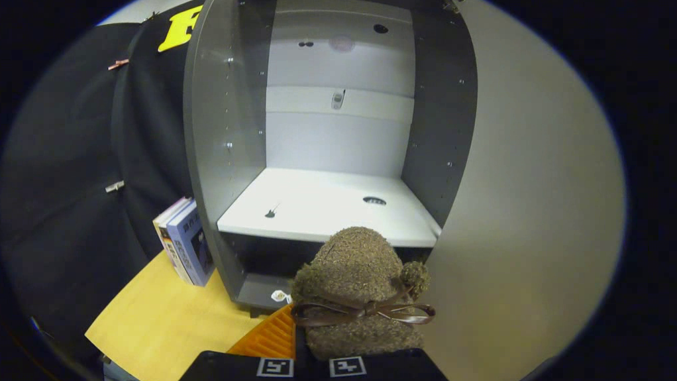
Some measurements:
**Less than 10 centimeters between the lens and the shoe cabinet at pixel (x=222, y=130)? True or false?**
False

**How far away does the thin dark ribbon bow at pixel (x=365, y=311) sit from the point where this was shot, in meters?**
0.101

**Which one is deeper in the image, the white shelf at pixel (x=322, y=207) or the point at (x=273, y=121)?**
point at (x=273, y=121)

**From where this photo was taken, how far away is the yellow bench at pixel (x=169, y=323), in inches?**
12.4

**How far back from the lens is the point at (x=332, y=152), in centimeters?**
51.7

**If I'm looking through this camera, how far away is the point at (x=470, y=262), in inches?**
8.3

